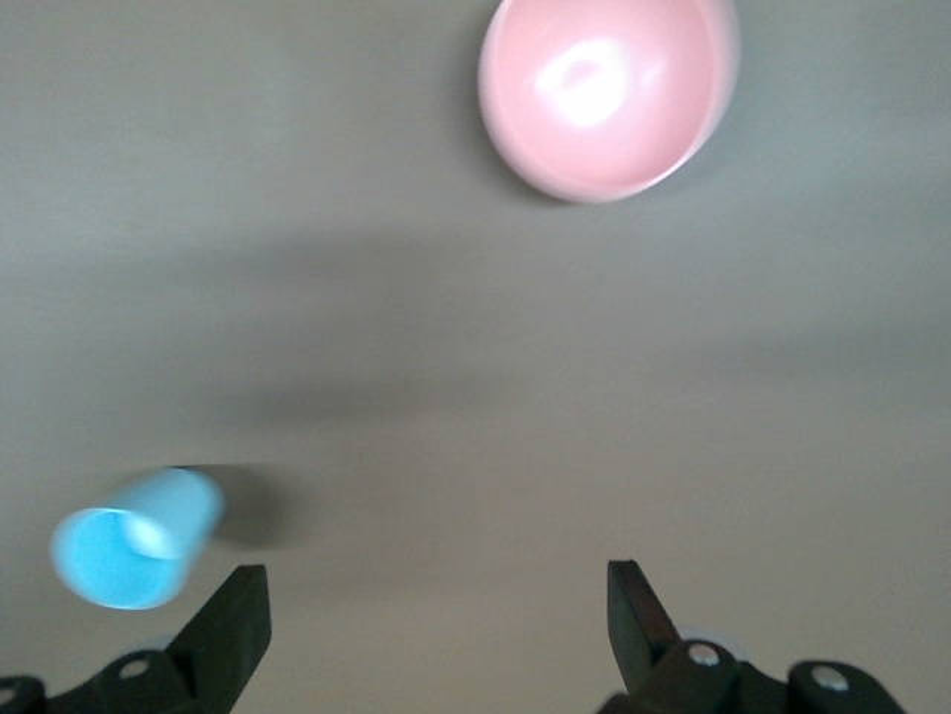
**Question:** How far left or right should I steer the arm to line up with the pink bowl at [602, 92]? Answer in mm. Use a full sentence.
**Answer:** The arm's lateral step to align the jaws with the pink bowl at [602, 92] is 90 millimeters right.

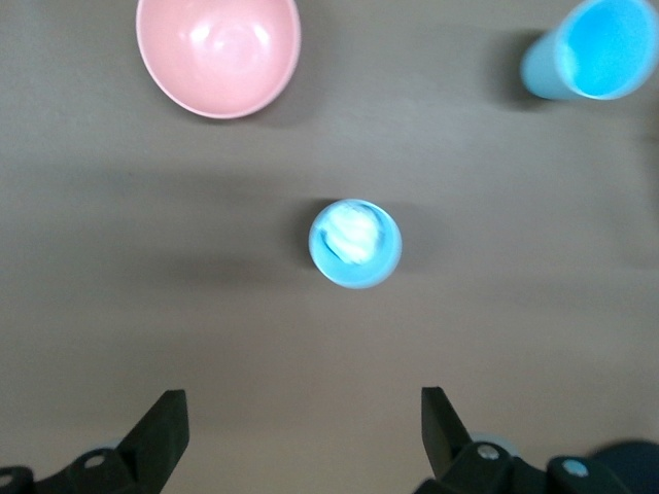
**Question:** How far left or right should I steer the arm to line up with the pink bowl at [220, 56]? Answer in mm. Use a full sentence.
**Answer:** The arm's lateral step to align the jaws with the pink bowl at [220, 56] is 90 millimeters left.

